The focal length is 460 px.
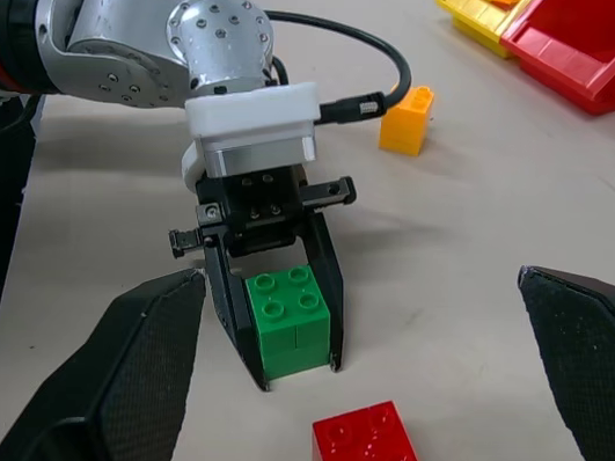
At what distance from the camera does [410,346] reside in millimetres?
227

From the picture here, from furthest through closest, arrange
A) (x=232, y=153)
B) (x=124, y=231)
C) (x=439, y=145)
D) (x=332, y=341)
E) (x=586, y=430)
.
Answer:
(x=439, y=145), (x=124, y=231), (x=332, y=341), (x=232, y=153), (x=586, y=430)

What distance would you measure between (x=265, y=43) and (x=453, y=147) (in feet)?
0.574

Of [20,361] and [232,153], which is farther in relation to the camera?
[20,361]

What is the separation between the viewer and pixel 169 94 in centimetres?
25.5

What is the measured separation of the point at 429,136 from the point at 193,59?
19.9cm

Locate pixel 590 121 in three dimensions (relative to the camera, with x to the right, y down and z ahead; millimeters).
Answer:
(245, -95, 389)

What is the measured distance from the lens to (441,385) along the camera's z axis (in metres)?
0.213

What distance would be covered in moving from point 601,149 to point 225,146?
0.324 meters

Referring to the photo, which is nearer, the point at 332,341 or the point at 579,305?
the point at 579,305

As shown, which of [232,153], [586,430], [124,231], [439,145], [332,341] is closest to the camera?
[586,430]

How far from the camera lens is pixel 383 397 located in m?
0.208

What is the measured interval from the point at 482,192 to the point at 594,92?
0.156m

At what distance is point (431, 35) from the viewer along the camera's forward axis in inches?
19.68

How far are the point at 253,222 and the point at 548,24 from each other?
0.409 meters

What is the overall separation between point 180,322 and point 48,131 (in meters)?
0.336

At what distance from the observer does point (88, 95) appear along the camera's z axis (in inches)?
10.23

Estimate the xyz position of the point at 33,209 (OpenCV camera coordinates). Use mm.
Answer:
(-174, -14, 295)

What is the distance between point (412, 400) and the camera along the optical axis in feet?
0.681

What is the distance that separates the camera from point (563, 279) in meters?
0.085

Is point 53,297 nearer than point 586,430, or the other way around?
point 586,430

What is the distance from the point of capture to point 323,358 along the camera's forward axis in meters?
0.215

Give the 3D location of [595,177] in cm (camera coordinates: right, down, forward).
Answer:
(21.4, -3.9, 33.3)
